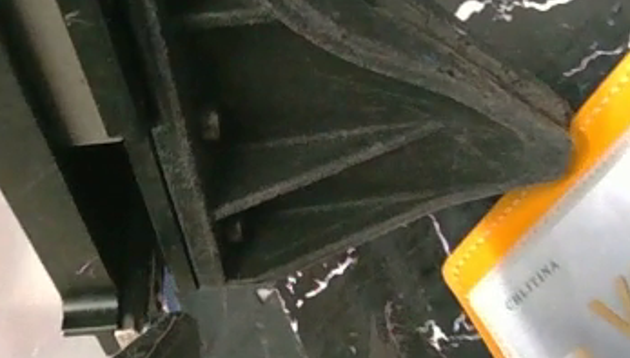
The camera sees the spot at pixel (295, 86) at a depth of 140 mm.
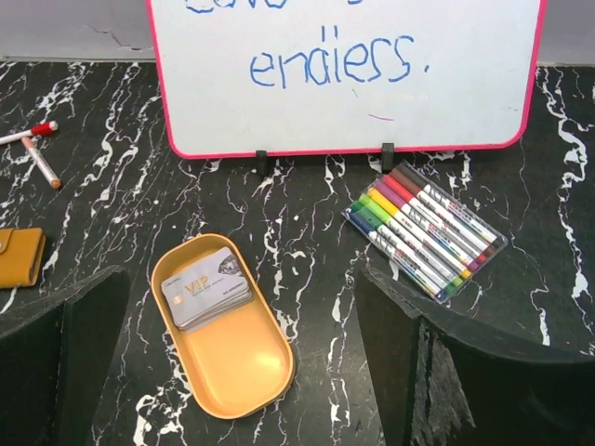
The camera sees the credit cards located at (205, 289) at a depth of 429 mm.
